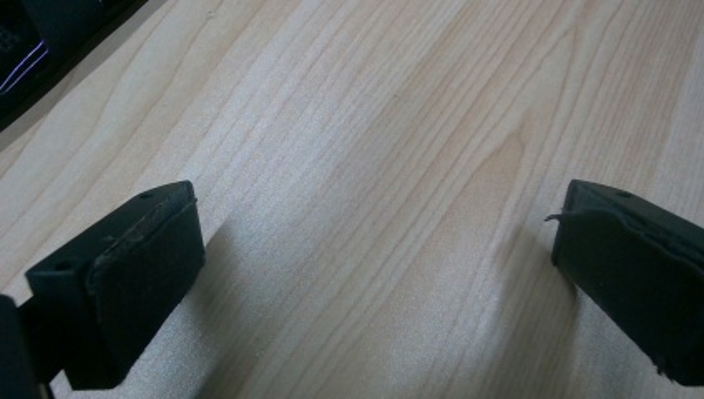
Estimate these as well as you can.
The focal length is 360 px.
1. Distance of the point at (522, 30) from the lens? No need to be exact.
13 centimetres
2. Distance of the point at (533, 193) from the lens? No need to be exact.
11 centimetres
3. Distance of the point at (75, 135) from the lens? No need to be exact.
11 centimetres
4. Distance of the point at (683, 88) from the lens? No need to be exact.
12 centimetres
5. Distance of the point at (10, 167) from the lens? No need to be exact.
11 centimetres
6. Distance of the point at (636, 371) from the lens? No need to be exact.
9 centimetres
